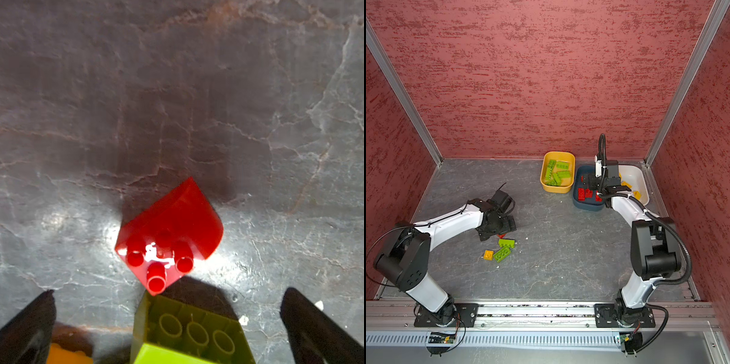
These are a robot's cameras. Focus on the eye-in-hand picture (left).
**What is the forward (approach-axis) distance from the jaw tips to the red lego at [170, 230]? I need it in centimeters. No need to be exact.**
2 cm

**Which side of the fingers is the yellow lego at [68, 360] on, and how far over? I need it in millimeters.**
Left 57 mm

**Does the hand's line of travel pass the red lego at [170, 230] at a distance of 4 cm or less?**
Yes

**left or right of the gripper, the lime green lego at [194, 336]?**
Right

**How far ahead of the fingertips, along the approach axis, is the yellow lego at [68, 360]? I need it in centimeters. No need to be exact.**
1 cm

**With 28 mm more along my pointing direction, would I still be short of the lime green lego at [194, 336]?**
No

